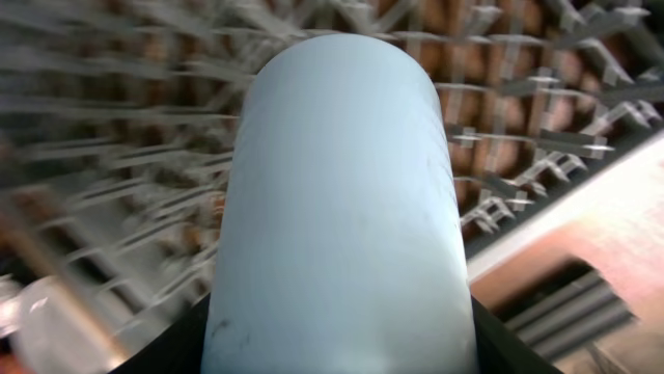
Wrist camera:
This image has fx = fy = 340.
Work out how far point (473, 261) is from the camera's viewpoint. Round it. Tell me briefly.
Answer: Point (473, 261) lies at roughly 12 inches from the camera.
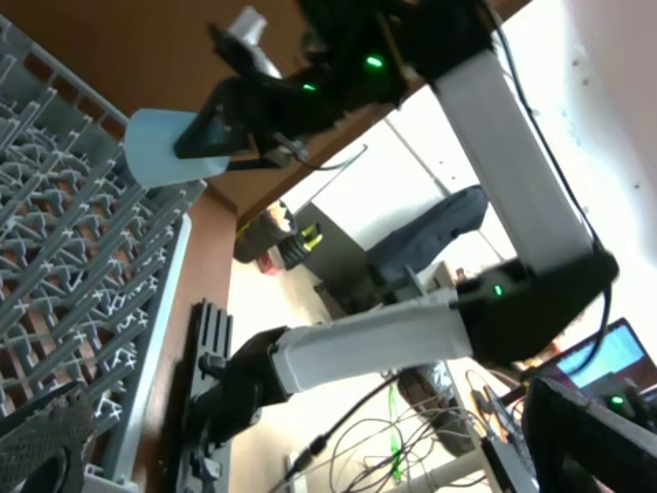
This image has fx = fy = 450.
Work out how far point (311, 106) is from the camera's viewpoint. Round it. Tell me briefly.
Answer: Point (311, 106) lies at roughly 15 inches from the camera.
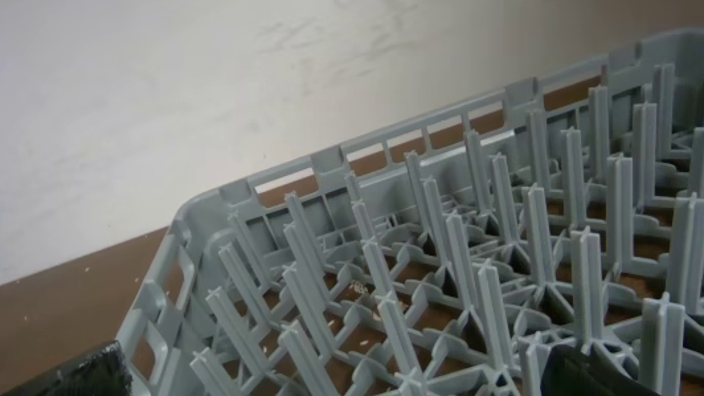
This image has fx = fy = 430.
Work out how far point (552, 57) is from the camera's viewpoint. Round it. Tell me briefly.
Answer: Point (552, 57) lies at roughly 24 inches from the camera.
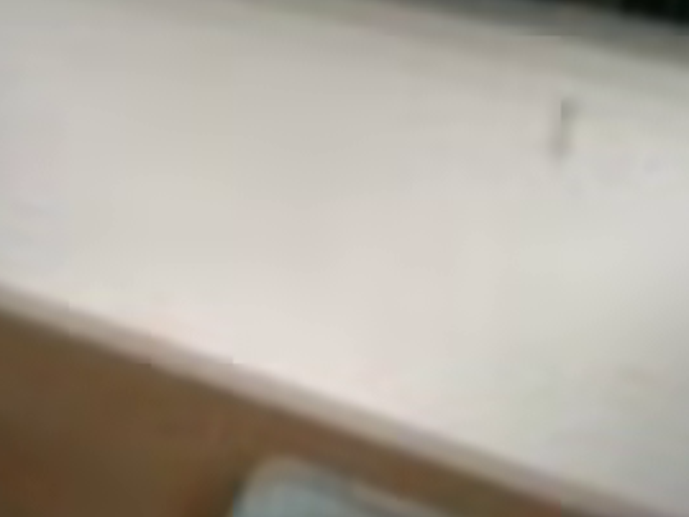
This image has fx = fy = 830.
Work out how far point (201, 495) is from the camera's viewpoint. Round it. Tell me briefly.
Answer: Point (201, 495) lies at roughly 27 inches from the camera.
